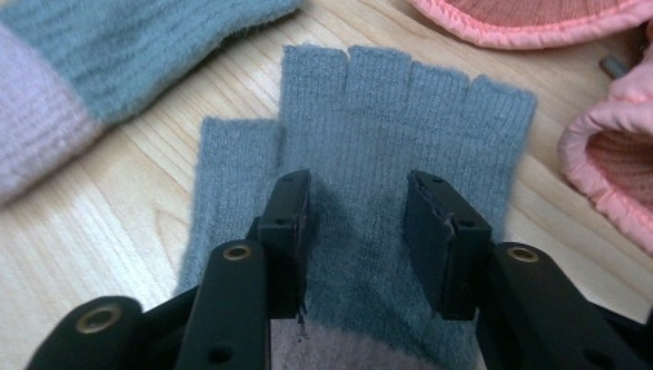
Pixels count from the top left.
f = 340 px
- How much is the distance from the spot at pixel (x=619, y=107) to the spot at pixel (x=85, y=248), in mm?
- Roughly 167 mm in a straight line.
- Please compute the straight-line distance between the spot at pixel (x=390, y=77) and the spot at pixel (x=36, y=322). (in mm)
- Just about 141 mm.
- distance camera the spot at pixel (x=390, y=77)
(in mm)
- Depth: 113 mm.
